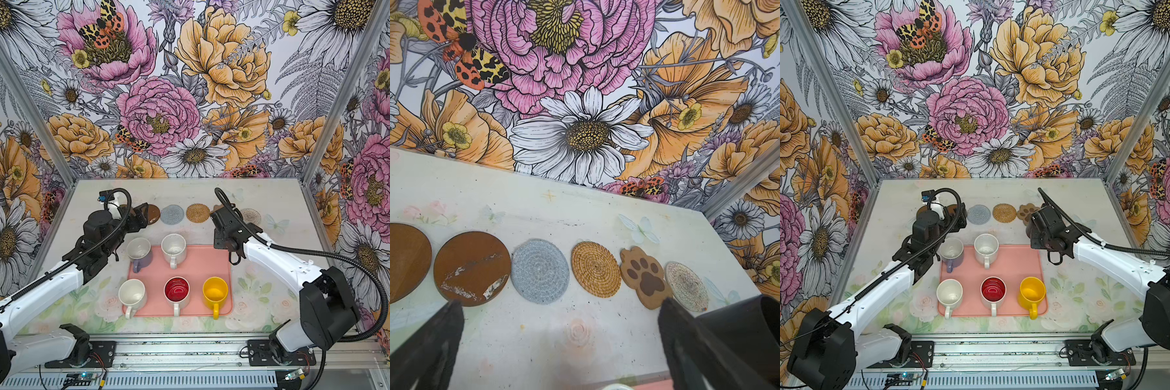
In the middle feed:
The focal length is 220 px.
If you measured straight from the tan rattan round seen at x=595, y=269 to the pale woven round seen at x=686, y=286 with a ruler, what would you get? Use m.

about 0.229 metres

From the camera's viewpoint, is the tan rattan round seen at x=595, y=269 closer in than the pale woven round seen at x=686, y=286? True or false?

true

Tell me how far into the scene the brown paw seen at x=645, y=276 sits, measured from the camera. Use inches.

about 18.7 inches

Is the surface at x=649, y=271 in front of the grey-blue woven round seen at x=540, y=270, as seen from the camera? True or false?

false

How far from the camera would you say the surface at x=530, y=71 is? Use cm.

about 39.6 centimetres

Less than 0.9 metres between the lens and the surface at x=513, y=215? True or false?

true

